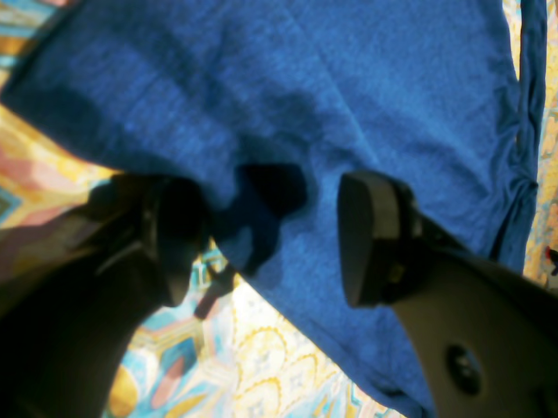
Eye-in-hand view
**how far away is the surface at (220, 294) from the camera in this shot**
~0.133m.

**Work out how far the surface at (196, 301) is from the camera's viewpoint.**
~0.126m.

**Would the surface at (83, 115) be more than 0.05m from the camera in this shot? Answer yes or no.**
Yes.

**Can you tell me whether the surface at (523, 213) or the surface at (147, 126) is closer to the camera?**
The surface at (147, 126).

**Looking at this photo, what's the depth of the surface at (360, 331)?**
~0.188m.

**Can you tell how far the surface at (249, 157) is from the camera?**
~0.120m.

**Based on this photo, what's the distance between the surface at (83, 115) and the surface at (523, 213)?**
~0.497m.

